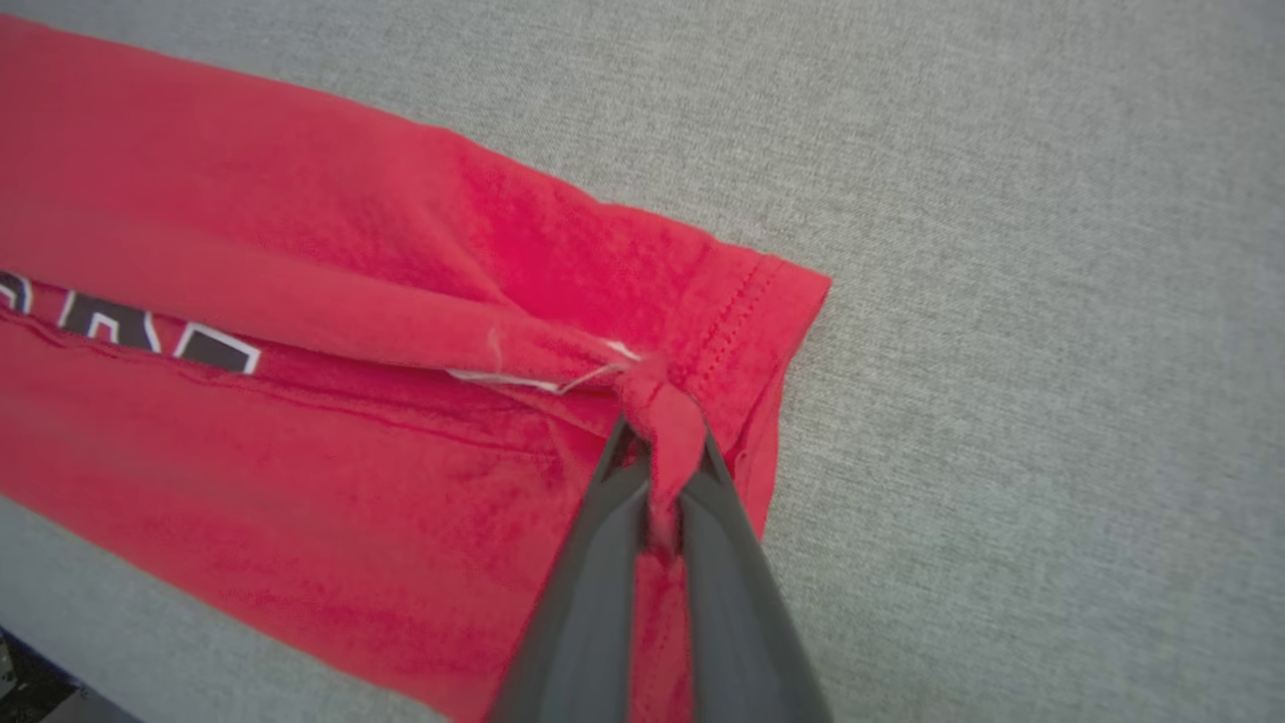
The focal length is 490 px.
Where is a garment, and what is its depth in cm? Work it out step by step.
Position in the image: (395, 319)
Edge pixels: (246, 621), (437, 129)
Size in the image = √((437 - 246)² + (621 - 129)²) = 528 px
Physical size ≈ 14.7 cm
Depth = focal length × physical size / size in the image = 490 × 14.7 / 528 = 13.6 cm
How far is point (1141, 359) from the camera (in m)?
0.12
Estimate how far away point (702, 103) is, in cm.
14.8
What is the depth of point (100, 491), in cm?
13.8
